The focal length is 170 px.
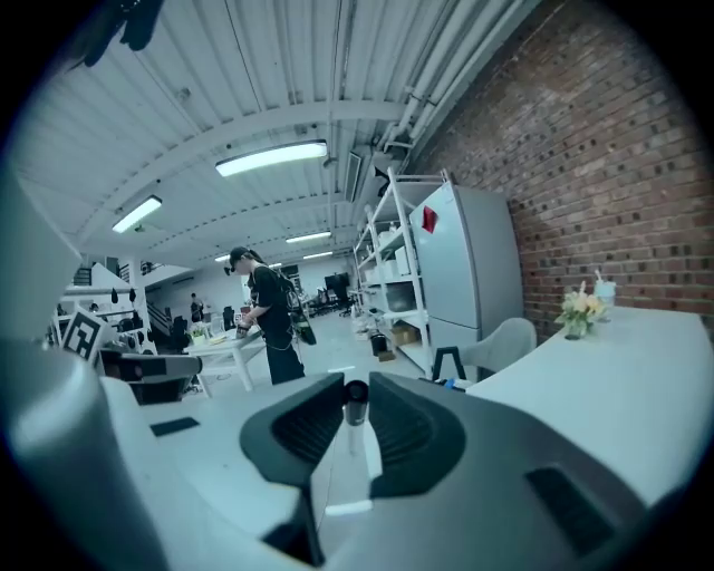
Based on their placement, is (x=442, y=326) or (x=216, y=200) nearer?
(x=442, y=326)

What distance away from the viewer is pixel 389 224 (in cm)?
241.7

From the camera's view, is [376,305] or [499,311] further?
[376,305]

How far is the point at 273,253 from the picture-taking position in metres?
4.388

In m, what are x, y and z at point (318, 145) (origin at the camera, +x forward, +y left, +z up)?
(1.417, 0.407, 1.487)

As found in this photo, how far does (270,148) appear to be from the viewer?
4.318 ft

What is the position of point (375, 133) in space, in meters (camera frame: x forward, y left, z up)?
(1.751, -0.230, 2.050)

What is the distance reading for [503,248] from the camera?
2.882ft

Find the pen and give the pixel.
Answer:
[356, 397]

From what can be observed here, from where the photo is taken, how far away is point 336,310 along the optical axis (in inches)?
186.03

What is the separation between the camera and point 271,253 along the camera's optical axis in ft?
14.374

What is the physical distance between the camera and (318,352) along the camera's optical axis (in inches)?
110.40

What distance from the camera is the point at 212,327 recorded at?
354.5 cm

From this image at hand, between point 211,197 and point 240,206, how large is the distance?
2.069ft

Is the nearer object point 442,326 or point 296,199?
point 442,326

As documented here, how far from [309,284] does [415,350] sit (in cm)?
352.8

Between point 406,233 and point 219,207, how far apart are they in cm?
339.6

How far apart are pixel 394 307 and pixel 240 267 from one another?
5.884ft
